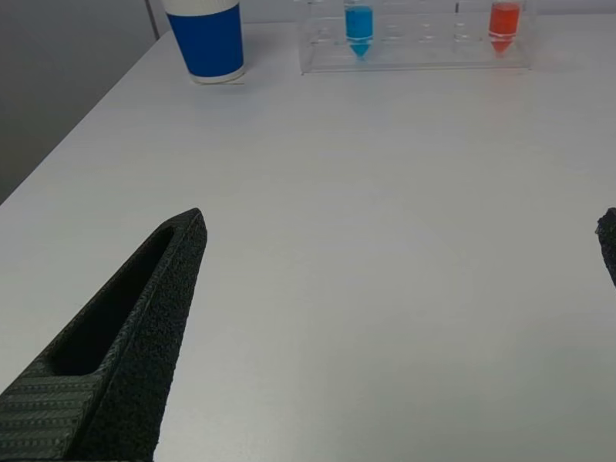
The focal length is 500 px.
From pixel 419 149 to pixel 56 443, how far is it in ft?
1.194

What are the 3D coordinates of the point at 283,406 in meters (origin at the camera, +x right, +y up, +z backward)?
(-0.011, -0.083, -0.236)

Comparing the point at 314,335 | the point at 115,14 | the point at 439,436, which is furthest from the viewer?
the point at 115,14

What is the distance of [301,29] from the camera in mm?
541

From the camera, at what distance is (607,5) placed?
61.7cm

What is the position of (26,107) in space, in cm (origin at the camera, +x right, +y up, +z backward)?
(-45.4, 20.0, -86.1)

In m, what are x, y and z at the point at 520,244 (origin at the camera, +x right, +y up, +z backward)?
(0.133, -0.009, -0.299)

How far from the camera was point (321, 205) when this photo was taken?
35.3 cm

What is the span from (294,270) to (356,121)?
0.629 feet

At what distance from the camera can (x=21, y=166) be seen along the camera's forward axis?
0.953m

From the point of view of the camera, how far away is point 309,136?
0.433 metres

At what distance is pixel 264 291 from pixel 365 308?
61mm

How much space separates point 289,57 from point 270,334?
15.81 inches

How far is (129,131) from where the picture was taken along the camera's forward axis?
0.473 meters

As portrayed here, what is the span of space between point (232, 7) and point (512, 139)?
29.7 centimetres

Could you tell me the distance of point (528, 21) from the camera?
495 millimetres

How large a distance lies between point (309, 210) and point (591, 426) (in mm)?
215

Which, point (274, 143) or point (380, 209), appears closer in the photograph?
point (380, 209)

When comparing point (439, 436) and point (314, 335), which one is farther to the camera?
point (314, 335)

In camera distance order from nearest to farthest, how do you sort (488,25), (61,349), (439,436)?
(61,349) < (439,436) < (488,25)

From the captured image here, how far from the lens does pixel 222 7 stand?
0.487 metres

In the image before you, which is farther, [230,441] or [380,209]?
[380,209]

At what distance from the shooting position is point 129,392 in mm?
82
